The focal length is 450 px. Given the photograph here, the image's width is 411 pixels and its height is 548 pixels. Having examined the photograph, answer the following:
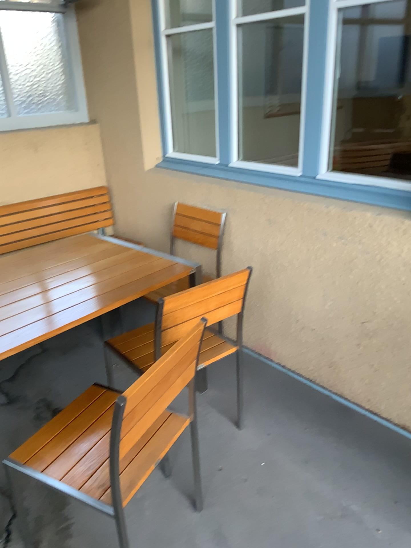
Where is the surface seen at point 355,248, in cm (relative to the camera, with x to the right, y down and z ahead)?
(68, -9, 204)

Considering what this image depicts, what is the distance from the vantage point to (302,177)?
2.33 m

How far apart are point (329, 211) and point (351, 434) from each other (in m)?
1.04

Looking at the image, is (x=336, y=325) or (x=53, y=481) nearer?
(x=53, y=481)

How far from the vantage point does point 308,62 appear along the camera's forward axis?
2129 mm

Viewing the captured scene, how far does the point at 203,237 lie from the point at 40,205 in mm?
1267

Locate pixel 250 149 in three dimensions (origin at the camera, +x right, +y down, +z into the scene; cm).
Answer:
(43, -110, 421)

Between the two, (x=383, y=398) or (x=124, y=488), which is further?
(x=383, y=398)

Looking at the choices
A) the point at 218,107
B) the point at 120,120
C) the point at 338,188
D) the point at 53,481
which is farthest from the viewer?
the point at 120,120

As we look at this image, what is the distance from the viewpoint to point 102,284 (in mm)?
2010

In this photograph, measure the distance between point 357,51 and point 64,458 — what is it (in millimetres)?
4793

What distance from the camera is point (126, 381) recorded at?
2.21m

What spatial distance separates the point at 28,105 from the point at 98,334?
1684 mm

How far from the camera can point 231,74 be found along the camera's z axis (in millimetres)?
2578

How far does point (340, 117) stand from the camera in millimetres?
4824

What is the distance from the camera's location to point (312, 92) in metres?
2.17

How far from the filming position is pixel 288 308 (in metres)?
2.45

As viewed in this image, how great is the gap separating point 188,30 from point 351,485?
9.45 feet

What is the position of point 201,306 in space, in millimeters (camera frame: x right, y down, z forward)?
(-13, 142, 1688)

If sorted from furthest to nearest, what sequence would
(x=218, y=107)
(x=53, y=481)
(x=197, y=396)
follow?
(x=218, y=107)
(x=197, y=396)
(x=53, y=481)

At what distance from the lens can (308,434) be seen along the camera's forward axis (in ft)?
6.99

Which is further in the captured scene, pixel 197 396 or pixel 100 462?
pixel 197 396

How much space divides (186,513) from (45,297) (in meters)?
1.03
